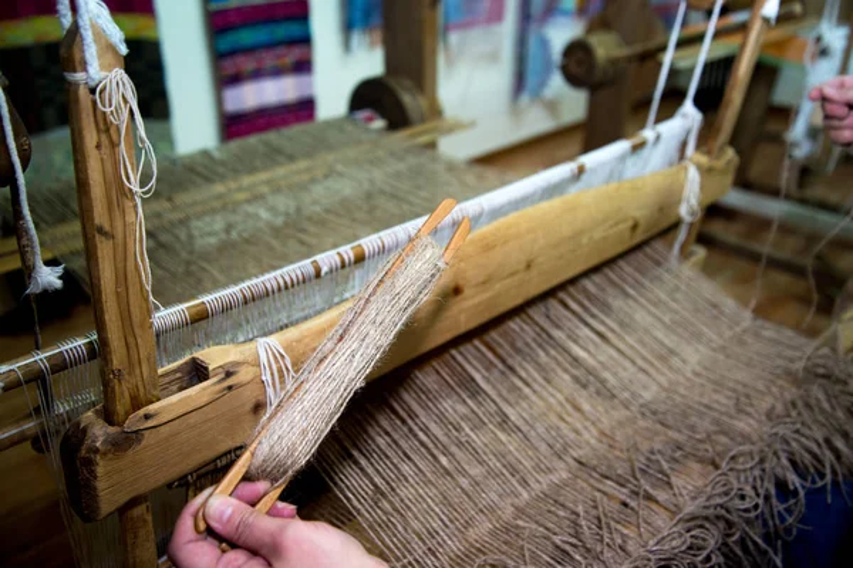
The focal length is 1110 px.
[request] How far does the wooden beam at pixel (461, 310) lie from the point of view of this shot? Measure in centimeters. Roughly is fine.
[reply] 150 cm
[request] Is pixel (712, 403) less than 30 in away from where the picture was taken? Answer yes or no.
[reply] No
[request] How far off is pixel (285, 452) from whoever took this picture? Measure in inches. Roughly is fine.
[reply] 45 in
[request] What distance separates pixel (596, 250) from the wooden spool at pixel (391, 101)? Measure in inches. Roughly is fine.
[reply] 32 in
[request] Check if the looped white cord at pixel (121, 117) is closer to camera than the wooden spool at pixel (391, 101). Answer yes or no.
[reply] Yes
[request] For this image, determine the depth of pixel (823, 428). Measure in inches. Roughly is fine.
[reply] 64 in
